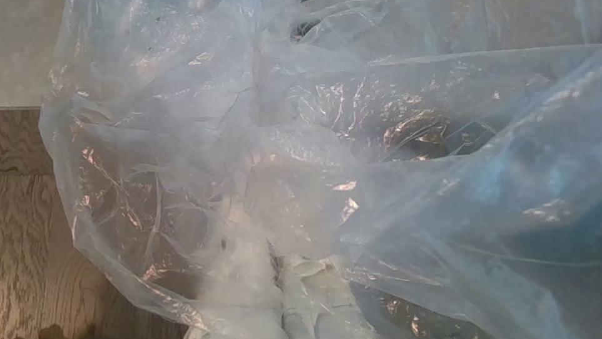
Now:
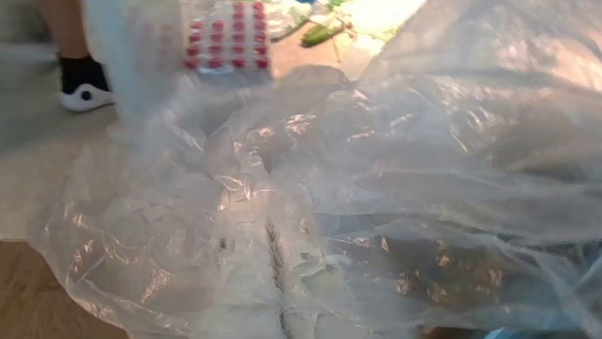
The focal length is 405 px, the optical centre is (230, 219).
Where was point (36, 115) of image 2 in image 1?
out of view
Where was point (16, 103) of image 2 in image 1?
out of view
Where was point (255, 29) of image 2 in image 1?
out of view
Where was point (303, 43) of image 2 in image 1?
out of view
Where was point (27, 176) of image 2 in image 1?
out of view
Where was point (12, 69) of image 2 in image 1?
out of view
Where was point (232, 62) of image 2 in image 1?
out of view
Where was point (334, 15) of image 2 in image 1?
out of view
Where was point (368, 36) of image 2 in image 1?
out of view
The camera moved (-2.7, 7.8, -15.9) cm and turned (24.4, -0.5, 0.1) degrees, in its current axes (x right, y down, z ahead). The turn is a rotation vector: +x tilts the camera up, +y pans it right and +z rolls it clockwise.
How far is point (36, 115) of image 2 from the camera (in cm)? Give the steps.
Same point in image 1: out of view, so can't triangulate
Estimated depth ≈ 126.7 cm
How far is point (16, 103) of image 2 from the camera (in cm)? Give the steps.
Same point in image 1: out of view, so can't triangulate
Estimated depth ≈ 131.4 cm
